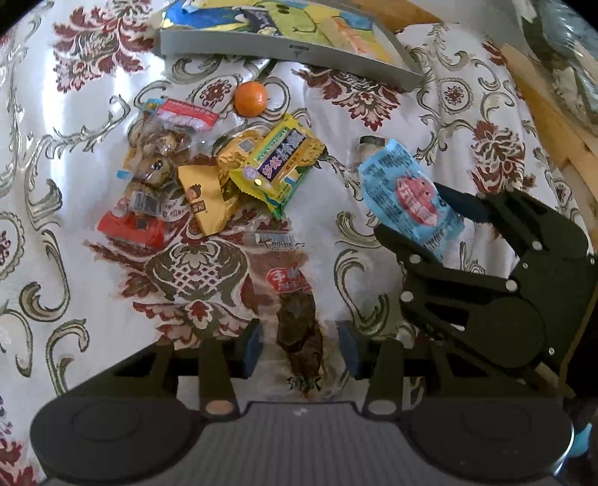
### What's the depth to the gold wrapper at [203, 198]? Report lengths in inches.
Relative to the camera, the gold wrapper at [203, 198] sits at a depth of 8.0 inches.

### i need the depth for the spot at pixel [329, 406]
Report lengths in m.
From the viewpoint of this photo, the spot at pixel [329, 406] is 0.060 metres away.

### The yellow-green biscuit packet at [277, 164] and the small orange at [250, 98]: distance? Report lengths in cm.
The direct distance between the yellow-green biscuit packet at [277, 164] and the small orange at [250, 98] works out to 7.2 centimetres.

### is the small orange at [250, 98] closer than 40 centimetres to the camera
yes

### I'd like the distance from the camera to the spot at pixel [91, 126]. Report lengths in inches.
In camera coordinates, the spot at pixel [91, 126] has a depth of 7.3 inches.

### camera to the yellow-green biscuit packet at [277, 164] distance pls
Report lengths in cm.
The estimated depth of the yellow-green biscuit packet at [277, 164] from the camera is 23.2 centimetres.

